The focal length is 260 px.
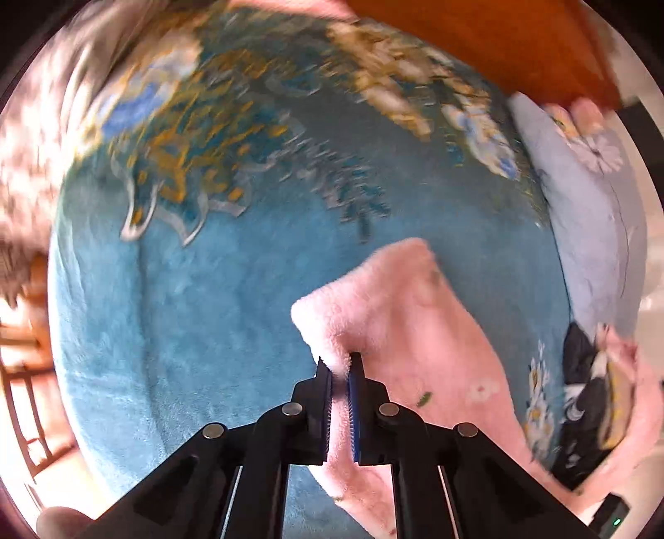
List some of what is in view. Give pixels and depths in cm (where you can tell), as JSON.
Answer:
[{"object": "pale blue pillow", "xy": [589, 216]}, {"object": "teal blanket", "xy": [208, 311], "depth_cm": 13.8}]

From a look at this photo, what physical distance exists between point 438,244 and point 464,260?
4.0 centimetres

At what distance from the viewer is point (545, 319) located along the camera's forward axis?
1.004 feet

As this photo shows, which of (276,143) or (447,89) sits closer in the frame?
(276,143)

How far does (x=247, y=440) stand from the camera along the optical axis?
6.5 cm

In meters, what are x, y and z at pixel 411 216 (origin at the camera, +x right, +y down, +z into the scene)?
(0.068, -0.067, 0.216)

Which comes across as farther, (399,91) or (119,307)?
(399,91)

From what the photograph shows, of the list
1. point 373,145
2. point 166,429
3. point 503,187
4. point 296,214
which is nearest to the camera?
point 166,429

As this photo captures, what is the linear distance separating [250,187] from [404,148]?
0.17 meters

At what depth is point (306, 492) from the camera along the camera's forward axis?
13.8 cm

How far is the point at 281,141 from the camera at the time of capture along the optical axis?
0.18 m

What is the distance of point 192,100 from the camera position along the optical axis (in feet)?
0.48

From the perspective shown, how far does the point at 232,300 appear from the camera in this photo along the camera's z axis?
0.475 feet

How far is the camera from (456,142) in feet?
0.95

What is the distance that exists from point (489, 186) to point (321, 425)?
37.3 cm

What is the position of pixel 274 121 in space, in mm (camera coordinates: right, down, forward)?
(-52, -145, 178)

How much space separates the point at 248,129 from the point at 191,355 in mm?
173

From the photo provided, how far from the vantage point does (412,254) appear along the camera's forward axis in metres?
0.16
